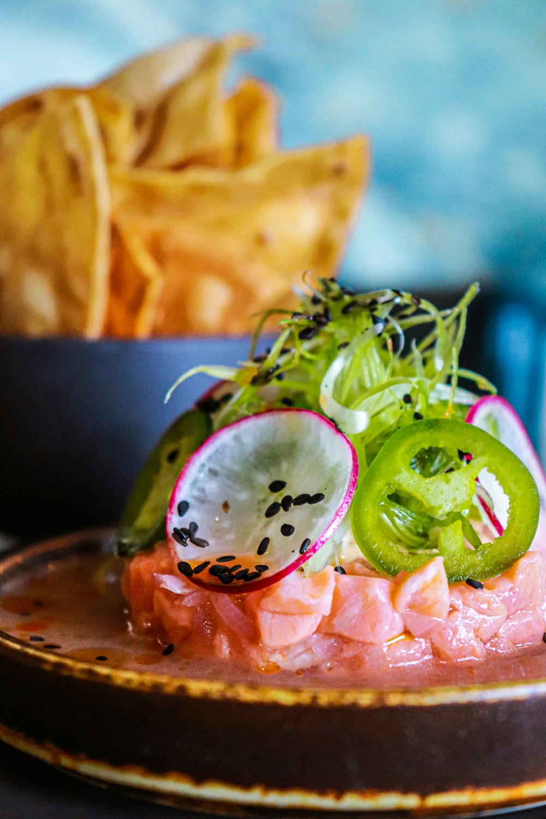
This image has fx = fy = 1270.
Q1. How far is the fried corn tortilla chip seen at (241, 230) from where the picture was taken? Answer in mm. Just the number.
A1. 316

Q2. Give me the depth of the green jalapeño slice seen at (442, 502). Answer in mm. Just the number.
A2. 182

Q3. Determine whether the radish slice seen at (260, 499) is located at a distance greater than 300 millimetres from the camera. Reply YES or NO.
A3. NO.

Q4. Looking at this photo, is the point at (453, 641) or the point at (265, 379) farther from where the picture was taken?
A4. point at (265, 379)

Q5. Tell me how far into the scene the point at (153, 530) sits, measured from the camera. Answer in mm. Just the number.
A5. 203

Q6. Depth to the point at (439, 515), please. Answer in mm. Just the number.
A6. 183

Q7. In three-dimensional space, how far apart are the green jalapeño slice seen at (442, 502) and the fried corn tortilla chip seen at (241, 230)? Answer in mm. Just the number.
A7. 149

